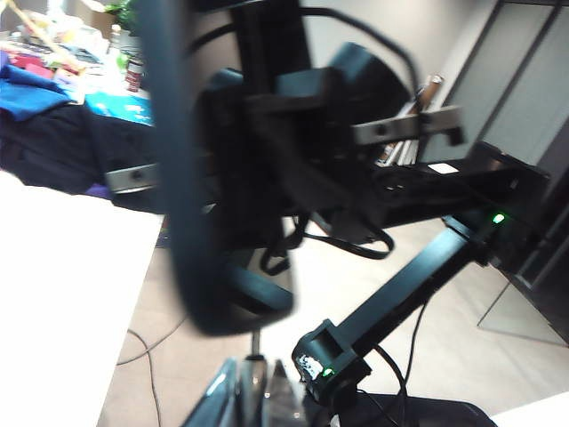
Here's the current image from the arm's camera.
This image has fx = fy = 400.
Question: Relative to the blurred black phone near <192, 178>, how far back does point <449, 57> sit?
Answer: 486.3 cm

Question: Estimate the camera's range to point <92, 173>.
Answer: 81.2 cm

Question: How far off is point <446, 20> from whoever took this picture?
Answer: 466.2 cm

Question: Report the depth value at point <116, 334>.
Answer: 54.6 cm

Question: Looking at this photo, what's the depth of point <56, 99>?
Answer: 86.6 cm

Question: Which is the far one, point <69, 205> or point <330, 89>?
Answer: point <69, 205>

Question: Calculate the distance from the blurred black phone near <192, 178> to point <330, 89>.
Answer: 12.2 cm

